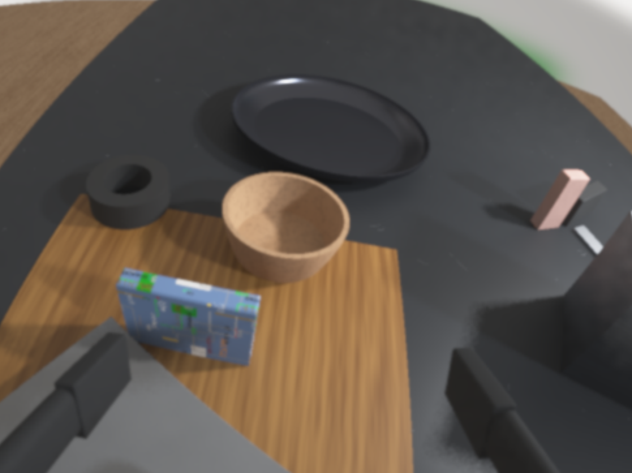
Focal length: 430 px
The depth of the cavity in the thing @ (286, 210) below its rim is 2.4 cm.
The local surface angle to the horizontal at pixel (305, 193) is 78 deg.
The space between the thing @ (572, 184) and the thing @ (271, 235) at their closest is 19.0 cm.
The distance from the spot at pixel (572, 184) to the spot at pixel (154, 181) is 31.4 cm.
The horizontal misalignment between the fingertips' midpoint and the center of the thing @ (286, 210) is 12.1 cm.
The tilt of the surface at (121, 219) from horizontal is 90 deg.
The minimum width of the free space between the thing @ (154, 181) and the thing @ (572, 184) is 29.3 cm.
